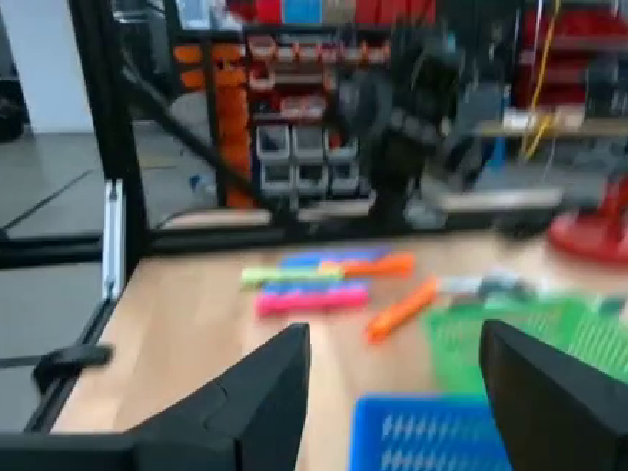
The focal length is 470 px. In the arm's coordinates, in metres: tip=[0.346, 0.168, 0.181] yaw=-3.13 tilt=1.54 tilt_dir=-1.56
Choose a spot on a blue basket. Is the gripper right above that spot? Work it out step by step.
Blue basket: pixel (428, 455)
Spot straight below the gripper: below the image
Error right in the image: about 0.032 m
Error up in the image: about 0.131 m
Image right, in the arm's axes = (cos(yaw), sin(yaw)) = (cos(-3.13), sin(-3.13)) = (-1.000, -0.012)
Image up, in the arm's axes = (-sin(yaw), cos(yaw)) = (0.012, -1.000)
Move = error right * image right + error up * image up = 0.032 * (-1.000, -0.012) + 0.131 * (0.012, -1.000) = (-0.030, -0.131) m
Target = tip + move = (0.346, 0.168) + (-0.030, -0.131) = (0.316, 0.037) m
Length of the move = sqrt((-0.030)^2 + (-0.131)^2) = 0.134 m
Lined up (within 0.02 m)? 0.134 >= 0.02, so no
